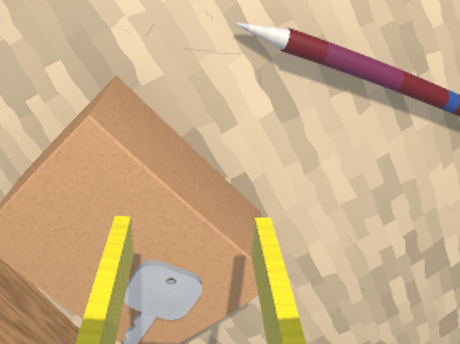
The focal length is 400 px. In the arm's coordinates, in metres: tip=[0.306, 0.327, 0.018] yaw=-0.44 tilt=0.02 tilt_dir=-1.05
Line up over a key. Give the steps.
Key: pixel (159, 296)
Spot straight below the gripper: (190, 130)
Gap right in the picture ~ -0.013 m
Gap up in the picture ~ -0.048 m
Picture right, in the arm's axes = (cos(yaw), sin(yaw)) = (cos(-0.44), sin(-0.44)) = (0.905, -0.426)
Picture up, in the arm's axes = (-sin(yaw), cos(yaw)) = (0.426, 0.905)
Move = gap right * picture right + gap up * picture up = -0.013 * (0.905, -0.426) + (-0.048) * (0.426, 0.905) = (-0.032, -0.038) m
New position = tip + move = (0.306, 0.327) + (-0.032, -0.038) = (0.274, 0.289) m
Length of the move = sqrt((-0.032)**2 + (-0.038)**2) = 0.050 m
Already lined up (within 0.02 m)? 0.050 >= 0.02, so no
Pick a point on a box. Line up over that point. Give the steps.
Box: pixel (143, 186)
Spot straight below the gripper: (190, 130)
Gap right in the picture ~ -0.016 m
Gap up in the picture ~ 0.001 m
Picture right, in the arm's axes = (cos(yaw), sin(yaw)) = (cos(-0.44), sin(-0.44)) = (0.905, -0.426)
Picture up, in the arm's axes = (-sin(yaw), cos(yaw)) = (0.426, 0.905)
Move = gap right * picture right + gap up * picture up = -0.016 * (0.905, -0.426) + 0.001 * (0.426, 0.905) = (-0.014, 0.008) m
New position = tip + move = (0.306, 0.327) + (-0.014, 0.008) = (0.292, 0.335) m
Length of the move = sqrt((-0.014)**2 + 0.008**2) = 0.016 m
Already lined up (within 0.02 m)? 0.016 < 0.02, so yes
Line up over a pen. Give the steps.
Pen: pixel (369, 71)
Spot straight below the gripper: (190, 130)
Gap right in the picture ~ 0.078 m
Gap up in the picture ~ 0.031 m
Picture right, in the arm's axes = (cos(yaw), sin(yaw)) = (cos(-0.44), sin(-0.44)) = (0.905, -0.426)
Picture up, in the arm's axes = (-sin(yaw), cos(yaw)) = (0.426, 0.905)
Move = gap right * picture right + gap up * picture up = 0.078 * (0.905, -0.426) + 0.031 * (0.426, 0.905) = (0.084, -0.005) m
New position = tip + move = (0.306, 0.327) + (0.084, -0.005) = (0.390, 0.322) m
Length of the move = sqrt(0.084**2 + (-0.005)**2) = 0.084 m
Already lined up (within 0.02 m)? 0.084 >= 0.02, so no
